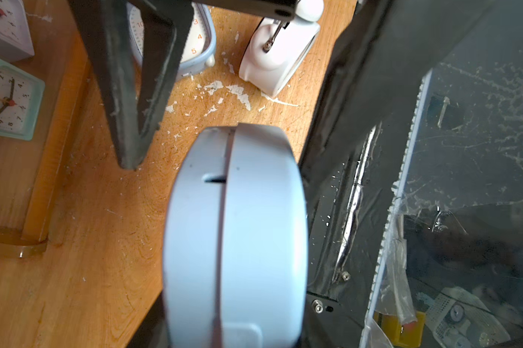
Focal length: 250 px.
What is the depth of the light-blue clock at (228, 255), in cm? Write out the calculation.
Real span ≈ 4.0 cm
Endpoints: (162, 253), (307, 258)
Span in the image = sqrt((307 - 162)^2 + (258 - 253)^2) = 145 px
Depth = focal length * real span / span in the image = 250 * 4.0 / 145 = 6.9 cm
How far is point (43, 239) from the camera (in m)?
0.254
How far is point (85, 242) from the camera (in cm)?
27.8
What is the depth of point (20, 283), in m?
0.268
